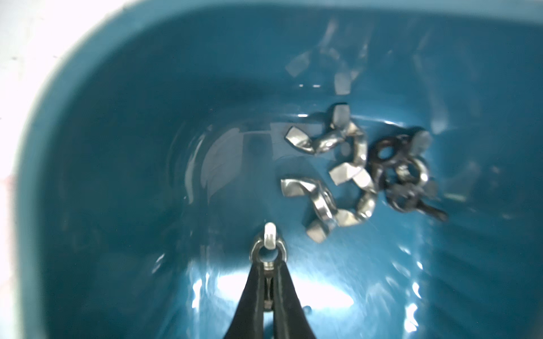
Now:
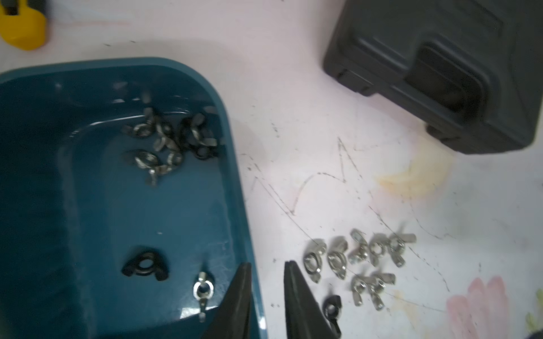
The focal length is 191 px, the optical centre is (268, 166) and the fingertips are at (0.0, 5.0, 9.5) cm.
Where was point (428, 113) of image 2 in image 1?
out of view
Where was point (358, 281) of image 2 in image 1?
out of view
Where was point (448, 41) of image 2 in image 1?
out of view
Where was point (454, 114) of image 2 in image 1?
out of view
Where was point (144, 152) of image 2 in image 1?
[316, 182]
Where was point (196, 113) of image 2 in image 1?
[419, 131]
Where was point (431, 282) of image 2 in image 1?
out of view
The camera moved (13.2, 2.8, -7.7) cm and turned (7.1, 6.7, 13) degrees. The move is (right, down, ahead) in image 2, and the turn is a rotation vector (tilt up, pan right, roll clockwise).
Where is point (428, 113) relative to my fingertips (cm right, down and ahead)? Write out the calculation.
In image 1: out of view, so can't triangulate
Depth ~ 19.6 cm
Right of the camera ~ 16.6 cm
Down from the camera ~ -5.1 cm
From the fingertips = (right, down, depth) - fingertips = (16.6, -5.1, 19.6) - (0.0, 5.0, 9.5) = (16.6, -10.1, 10.1) cm
Is that point where the fingertips would close? no
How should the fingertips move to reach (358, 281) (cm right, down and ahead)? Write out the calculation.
In image 1: out of view, so can't triangulate
Depth ~ 21.8 cm
Right of the camera ~ 10.3 cm
Down from the camera ~ 12.4 cm
From the fingertips = (right, down, depth) - fingertips = (10.3, 12.4, 21.8) - (0.0, 5.0, 9.5) = (10.3, 7.4, 12.3) cm
Is that point where the fingertips would close? no
